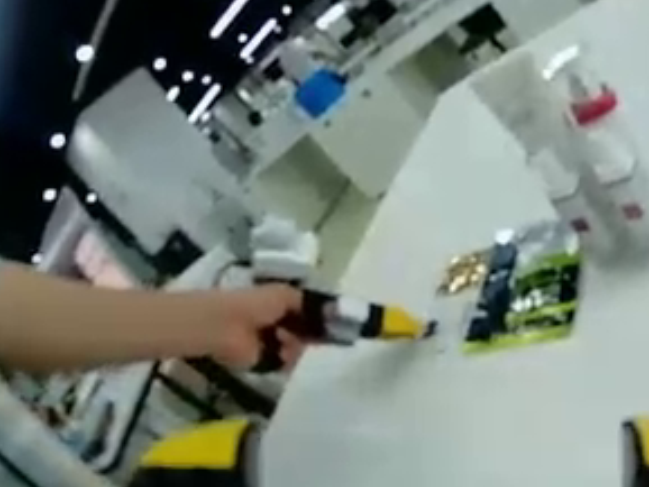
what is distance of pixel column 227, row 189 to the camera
451.1 cm from the camera.
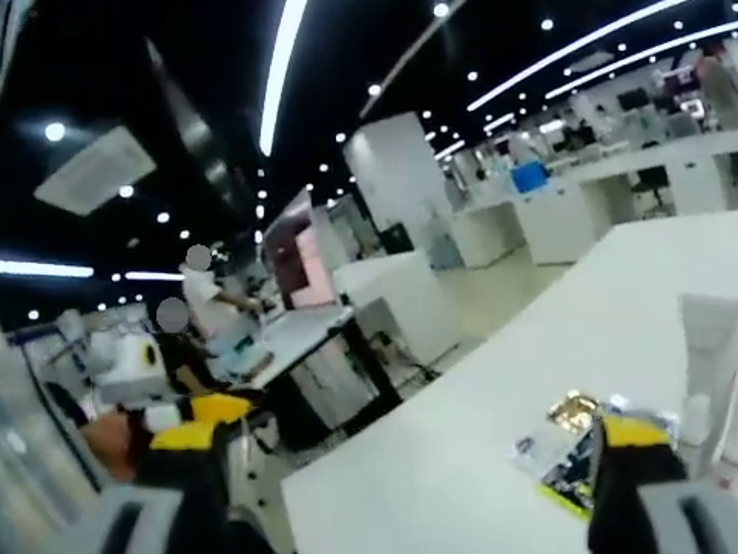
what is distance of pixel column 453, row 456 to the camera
36.8 cm from the camera.
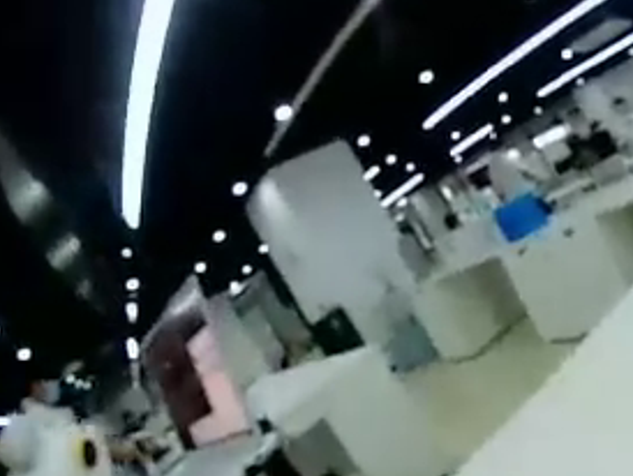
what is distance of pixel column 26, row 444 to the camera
26.9 cm from the camera.
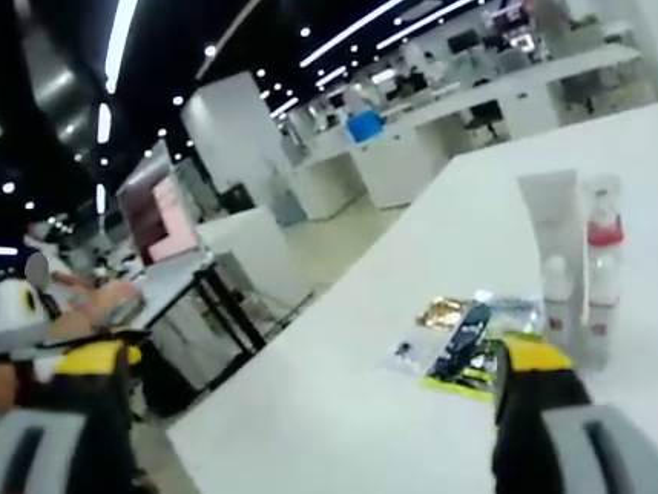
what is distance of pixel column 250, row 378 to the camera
50.3 cm from the camera.
